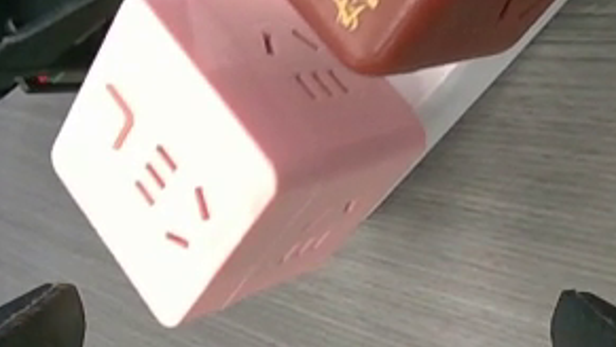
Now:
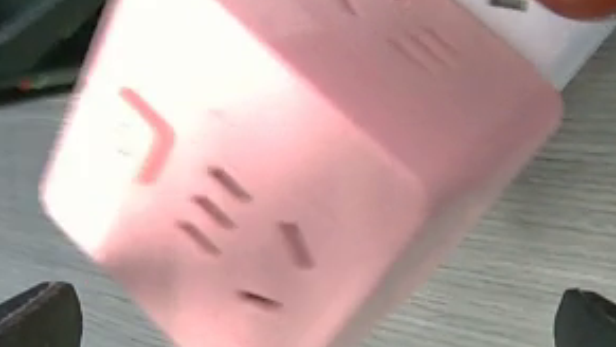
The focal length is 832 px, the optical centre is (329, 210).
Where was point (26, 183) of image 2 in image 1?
hidden
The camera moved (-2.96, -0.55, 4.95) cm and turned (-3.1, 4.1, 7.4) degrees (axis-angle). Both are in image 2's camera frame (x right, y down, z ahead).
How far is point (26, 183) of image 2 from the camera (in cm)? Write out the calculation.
Same point in image 1: hidden, so can't triangulate
Depth ≈ 35.1 cm
